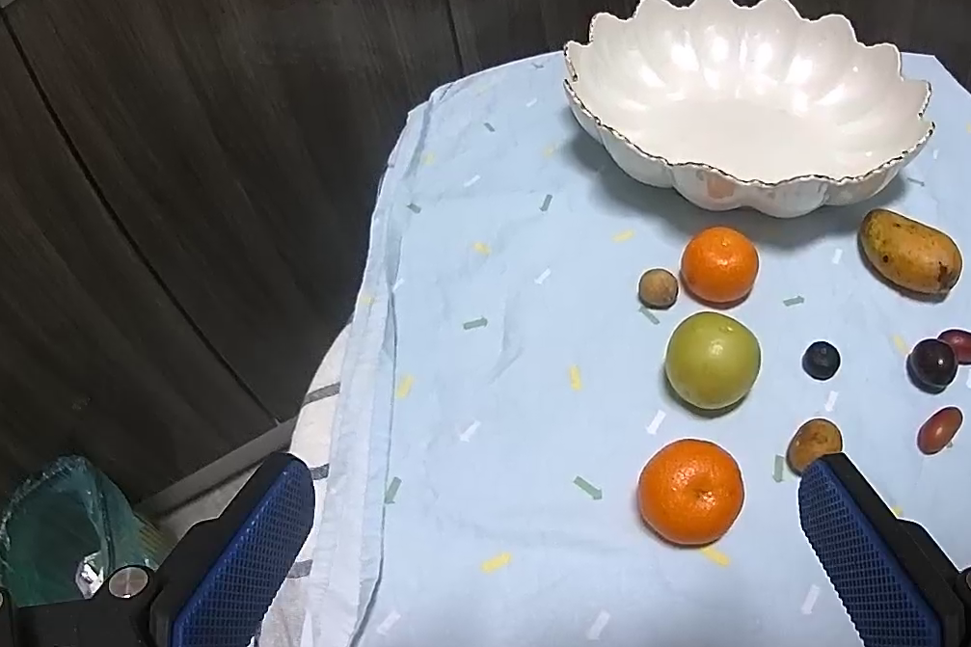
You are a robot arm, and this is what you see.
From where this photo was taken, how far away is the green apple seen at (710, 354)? 27.1 cm
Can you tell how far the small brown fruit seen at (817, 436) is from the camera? 25.3 cm
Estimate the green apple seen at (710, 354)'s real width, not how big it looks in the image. 4.6 cm
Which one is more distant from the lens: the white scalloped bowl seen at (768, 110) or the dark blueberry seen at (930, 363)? the white scalloped bowl
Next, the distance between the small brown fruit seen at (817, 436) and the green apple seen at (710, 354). 6.6 cm
